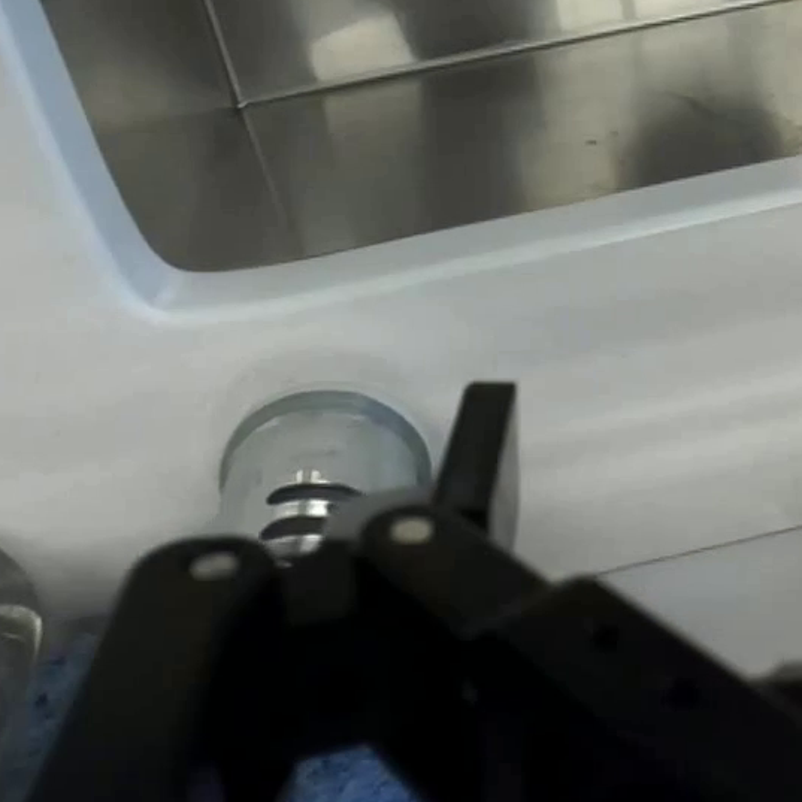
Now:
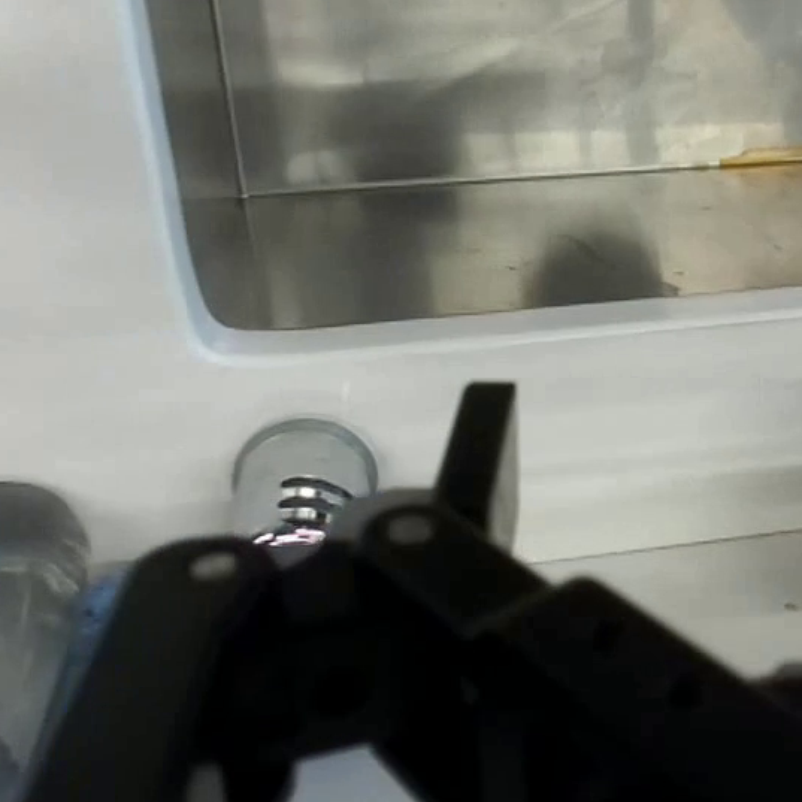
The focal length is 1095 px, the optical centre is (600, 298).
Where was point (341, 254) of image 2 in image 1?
[360, 157]
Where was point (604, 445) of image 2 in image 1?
[755, 380]
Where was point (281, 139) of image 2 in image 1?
[278, 23]
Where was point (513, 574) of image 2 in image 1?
on the gripper
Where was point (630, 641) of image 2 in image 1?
on the gripper
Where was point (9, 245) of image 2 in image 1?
out of view
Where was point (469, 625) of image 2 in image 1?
on the gripper
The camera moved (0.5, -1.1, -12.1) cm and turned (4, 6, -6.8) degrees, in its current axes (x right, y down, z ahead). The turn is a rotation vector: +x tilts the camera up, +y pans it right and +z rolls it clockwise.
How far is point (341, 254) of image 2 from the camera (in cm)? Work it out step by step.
In image 1: (360, 157)
Lens distortion: small
With the camera's turn undone = (360, 157) rotated by (-4, -6, 6.8) degrees = (254, 196)
Parallax in x = 254 − 341 = -87 px
Pixels from centre = 254 − 600 = -346 px
Depth = (focal length × move right − pixels from centre × move ahead) ÷ parallax = (1095 × 0.5 − (-346) × (-12.1)) ÷ (-87) = (547.5 − 4186.6) ÷ (-87) = -3639.1 ÷ (-87) = 41.8 cm
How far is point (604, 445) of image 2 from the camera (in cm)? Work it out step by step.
In image 1: (755, 380)
Lens distortion: small
With the camera's turn undone = (755, 380) rotated by (-4, -6, 6.8) degrees = (625, 467)
Parallax in y = 467 − 445 = 22 px
Pixels from centre = 467 − 298 = 169 px
Depth = (focal length × move down − pixels from centre × move ahead) ÷ parallax = (1095 × (-1.1) − 169 × (-12.1)) ÷ 22 = (-1204.5 − (-2044.9)) ÷ 22 = 840.4 ÷ 22 = 38.2 cm
